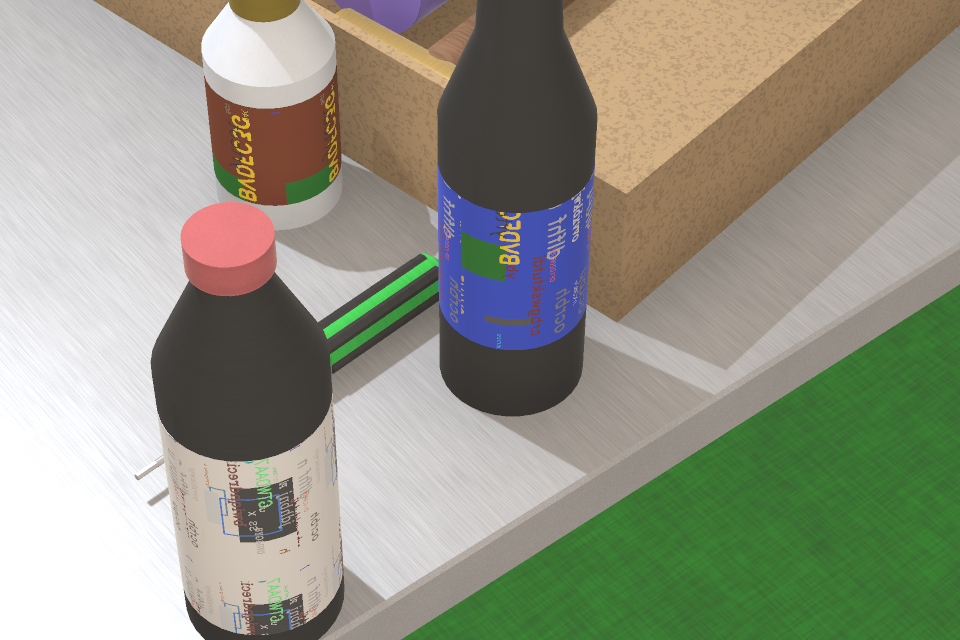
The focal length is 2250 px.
1. Depth-wise, which is further back, the bottle near x=248, y=438 or the screwdriver near x=373, y=315?
(a) the bottle
(b) the screwdriver
b
2. Next, the distance between the bottle near x=248, y=438 and the screwdriver near x=373, y=315.
(a) 0.105 meters
(b) 0.192 meters
b
3. I'm wondering how far point x=621, y=166 is from point x=222, y=332.
(a) 0.335 meters
(b) 0.163 meters
a
4. Camera-to-point x=515, y=612 range?
(a) 0.439 meters
(b) 1.848 meters
(c) 0.214 meters
(d) 0.901 meters
b
5. In three-dimensional space, how far apart are point x=607, y=153 and point x=218, y=308?
(a) 0.160 meters
(b) 0.340 meters
(c) 0.723 meters
b
6. Give me the depth of point x=621, y=166.
(a) 1.018 meters
(b) 2.012 meters
(c) 0.515 meters
(d) 3.977 meters
a
7. Is the distance from the camera to point x=621, y=608 greater than the distance to point x=218, y=308?
(a) Yes
(b) No
a
8. i need the depth for point x=607, y=153
(a) 2.687 meters
(b) 0.632 meters
(c) 1.659 meters
(d) 1.024 meters
d
